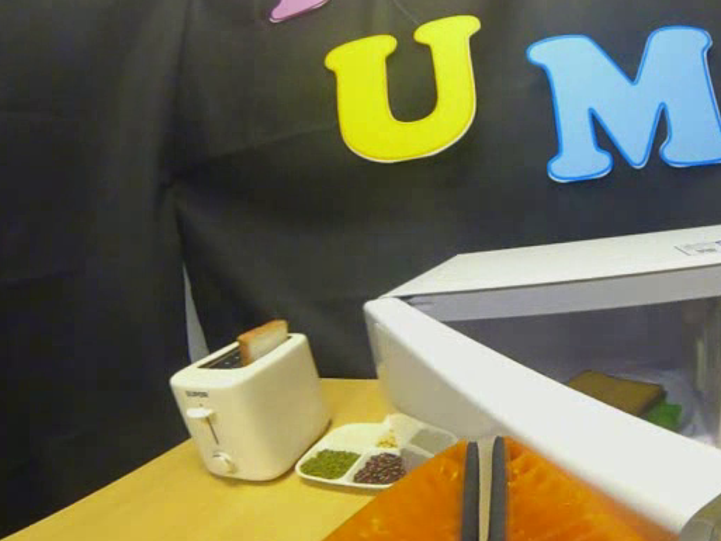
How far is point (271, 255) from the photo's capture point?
97.5 cm

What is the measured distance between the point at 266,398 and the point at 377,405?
23.9 centimetres

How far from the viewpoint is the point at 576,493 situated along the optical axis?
0.099 meters

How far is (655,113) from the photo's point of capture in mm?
615

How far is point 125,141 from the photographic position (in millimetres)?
927

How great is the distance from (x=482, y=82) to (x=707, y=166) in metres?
0.438

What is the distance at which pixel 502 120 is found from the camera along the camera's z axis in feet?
2.442

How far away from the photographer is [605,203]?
67.9cm

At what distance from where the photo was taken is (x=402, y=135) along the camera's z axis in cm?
82.9

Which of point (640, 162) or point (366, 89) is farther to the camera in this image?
point (366, 89)

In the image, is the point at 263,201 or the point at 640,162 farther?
the point at 263,201

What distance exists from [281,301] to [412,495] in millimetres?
883

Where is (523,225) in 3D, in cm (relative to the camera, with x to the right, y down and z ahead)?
(27.7, -8.9, 74.9)

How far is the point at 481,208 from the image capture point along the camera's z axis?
2.560ft

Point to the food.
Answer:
(617, 391)

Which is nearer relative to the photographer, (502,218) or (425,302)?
(425,302)

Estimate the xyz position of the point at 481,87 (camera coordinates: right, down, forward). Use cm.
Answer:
(20.2, -38.3, 75.5)

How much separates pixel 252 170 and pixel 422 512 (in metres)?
0.961

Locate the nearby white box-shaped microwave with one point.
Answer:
(704, 329)
